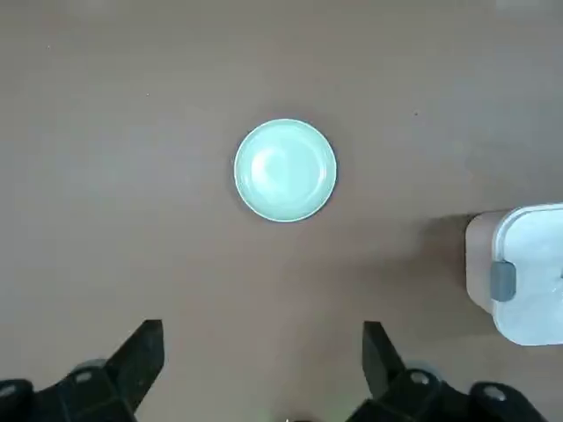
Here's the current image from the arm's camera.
The plate at 285,170 is roughly 8.0 in across.
Seen from the camera, the plate at 285,170 lies at a depth of 26.7 in.
